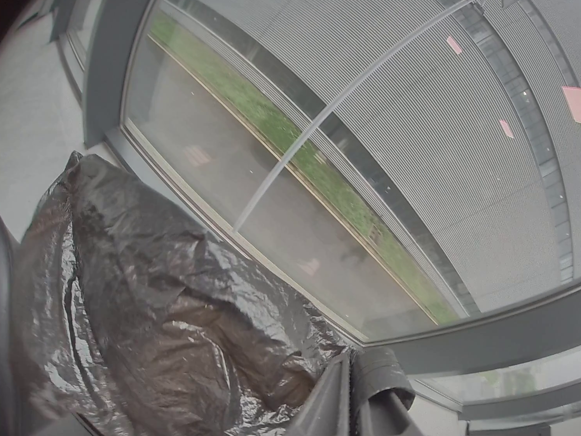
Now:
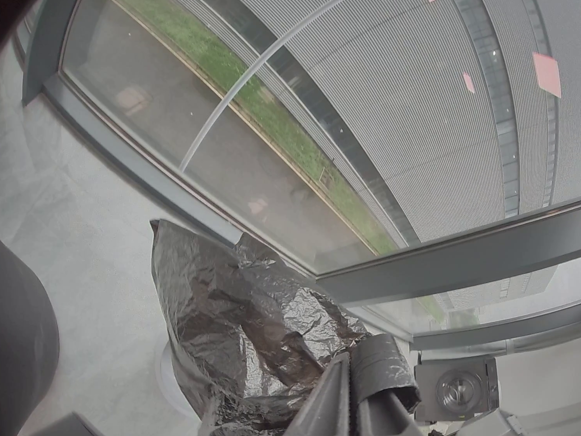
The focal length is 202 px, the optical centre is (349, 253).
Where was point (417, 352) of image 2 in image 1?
[465, 422]
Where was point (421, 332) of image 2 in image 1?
[472, 401]
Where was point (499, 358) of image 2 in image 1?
[554, 426]
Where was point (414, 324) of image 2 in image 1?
[465, 391]
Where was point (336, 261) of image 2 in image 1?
[384, 331]
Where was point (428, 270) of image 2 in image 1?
[481, 346]
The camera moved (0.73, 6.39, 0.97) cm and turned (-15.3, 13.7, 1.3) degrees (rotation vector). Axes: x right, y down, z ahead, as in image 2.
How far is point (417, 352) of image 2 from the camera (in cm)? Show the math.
In image 1: (465, 422)
Lens distortion: too large to triangulate
Depth by eye ≈ 204.4 cm
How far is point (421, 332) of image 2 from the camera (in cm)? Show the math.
In image 1: (472, 401)
Lens distortion: too large to triangulate
Depth by eye ≈ 184.2 cm
